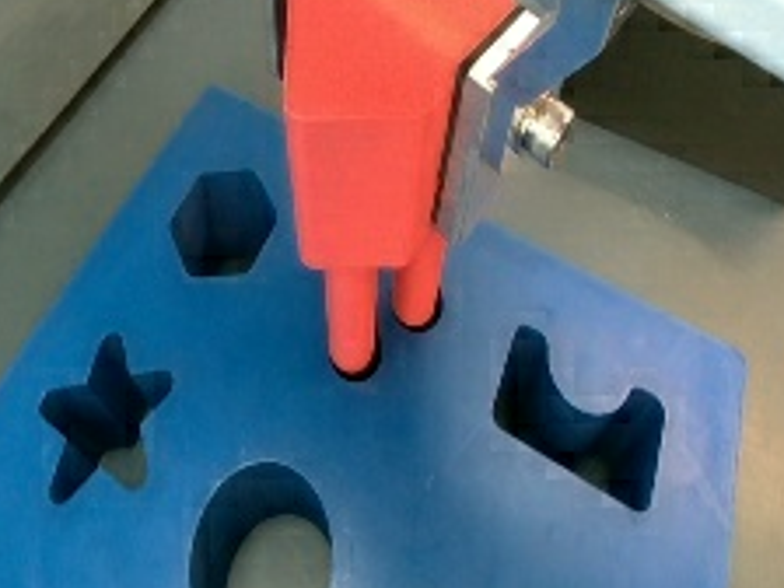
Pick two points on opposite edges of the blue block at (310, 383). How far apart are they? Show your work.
Actual span: about 25.6 cm
Opposite edges: (1, 383), (740, 383)
Span in the image = 740 - 1 = 739 px
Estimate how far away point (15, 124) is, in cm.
30.6
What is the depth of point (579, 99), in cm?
29.8
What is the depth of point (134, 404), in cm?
22.6
